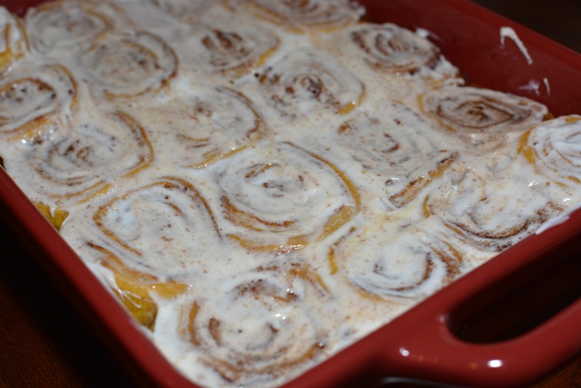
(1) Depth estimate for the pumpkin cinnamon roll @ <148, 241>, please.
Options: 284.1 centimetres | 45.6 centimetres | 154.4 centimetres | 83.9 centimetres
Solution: 45.6 centimetres
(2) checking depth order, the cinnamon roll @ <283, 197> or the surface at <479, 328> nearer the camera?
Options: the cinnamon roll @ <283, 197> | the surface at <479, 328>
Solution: the surface at <479, 328>
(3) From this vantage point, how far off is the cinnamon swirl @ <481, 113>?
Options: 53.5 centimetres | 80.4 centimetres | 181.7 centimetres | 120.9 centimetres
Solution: 53.5 centimetres
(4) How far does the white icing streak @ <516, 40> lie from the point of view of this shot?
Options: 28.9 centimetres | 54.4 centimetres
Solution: 54.4 centimetres
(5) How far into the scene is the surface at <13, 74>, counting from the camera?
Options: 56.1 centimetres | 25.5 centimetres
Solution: 56.1 centimetres
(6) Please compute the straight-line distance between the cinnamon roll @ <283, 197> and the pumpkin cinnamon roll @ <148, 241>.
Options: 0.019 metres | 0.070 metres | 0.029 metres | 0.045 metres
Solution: 0.070 metres
